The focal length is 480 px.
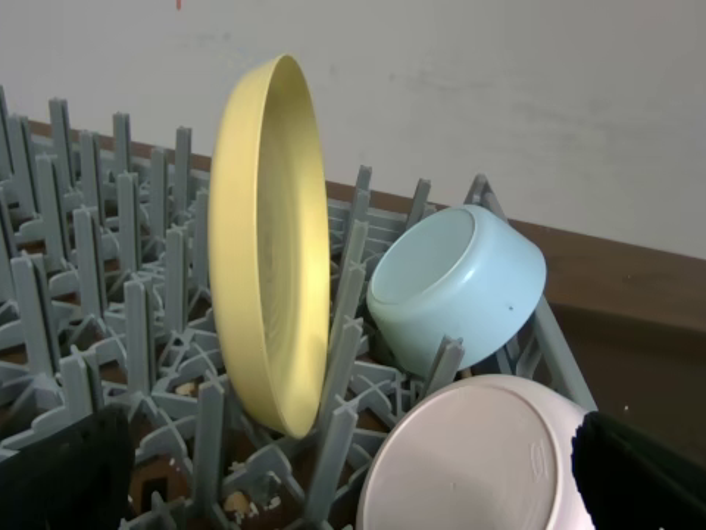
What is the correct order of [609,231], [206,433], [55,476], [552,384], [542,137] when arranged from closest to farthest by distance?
[55,476] < [206,433] < [552,384] < [542,137] < [609,231]

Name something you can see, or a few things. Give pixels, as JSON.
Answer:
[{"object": "plate", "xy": [266, 243]}]

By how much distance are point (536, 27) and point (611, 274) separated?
292 mm

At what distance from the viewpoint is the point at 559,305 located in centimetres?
46.2

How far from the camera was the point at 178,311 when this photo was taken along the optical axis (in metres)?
0.302

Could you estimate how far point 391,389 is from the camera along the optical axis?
0.306 m

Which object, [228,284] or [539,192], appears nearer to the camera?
[228,284]

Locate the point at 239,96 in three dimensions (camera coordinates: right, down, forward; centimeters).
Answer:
(-4.3, -6.3, 18.0)

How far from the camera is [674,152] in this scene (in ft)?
1.919

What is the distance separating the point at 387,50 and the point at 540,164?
235 millimetres

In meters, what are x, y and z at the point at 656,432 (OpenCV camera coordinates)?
(0.222, 0.122, 0.345)

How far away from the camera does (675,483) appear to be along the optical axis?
0.218ft

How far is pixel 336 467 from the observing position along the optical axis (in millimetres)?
202

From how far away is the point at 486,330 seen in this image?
0.266 metres

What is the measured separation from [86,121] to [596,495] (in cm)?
65.5

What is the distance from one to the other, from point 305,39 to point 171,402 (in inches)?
16.60

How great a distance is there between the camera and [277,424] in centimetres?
19.2

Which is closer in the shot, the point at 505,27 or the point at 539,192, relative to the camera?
the point at 505,27
